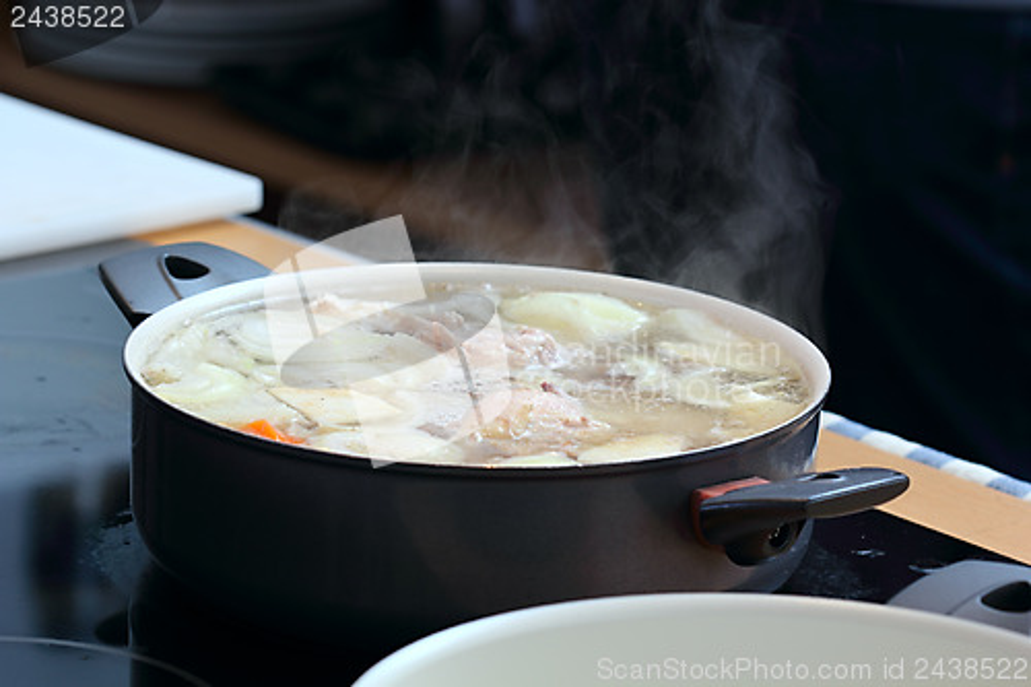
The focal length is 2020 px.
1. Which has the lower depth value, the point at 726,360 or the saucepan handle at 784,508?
the saucepan handle at 784,508
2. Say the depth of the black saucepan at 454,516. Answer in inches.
approximately 29.0 inches
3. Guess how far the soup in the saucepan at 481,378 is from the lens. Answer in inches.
approximately 35.1 inches
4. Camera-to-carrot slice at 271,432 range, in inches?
approximately 32.0 inches
